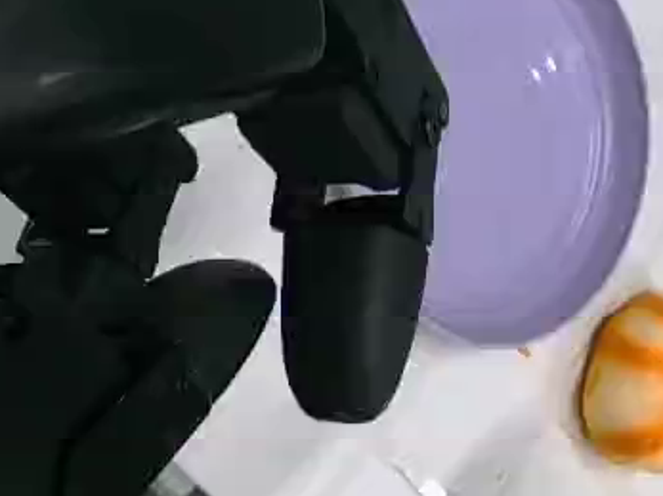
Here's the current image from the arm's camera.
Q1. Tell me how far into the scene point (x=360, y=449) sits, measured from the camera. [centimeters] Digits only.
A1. 34.3

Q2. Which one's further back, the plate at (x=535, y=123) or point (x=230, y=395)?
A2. plate at (x=535, y=123)

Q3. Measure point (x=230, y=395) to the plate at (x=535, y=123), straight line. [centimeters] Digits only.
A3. 20.4

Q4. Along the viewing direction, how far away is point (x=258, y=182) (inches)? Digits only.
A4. 12.0

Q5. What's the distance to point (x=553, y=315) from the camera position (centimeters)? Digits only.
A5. 37.2

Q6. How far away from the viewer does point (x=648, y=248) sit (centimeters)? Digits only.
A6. 44.9

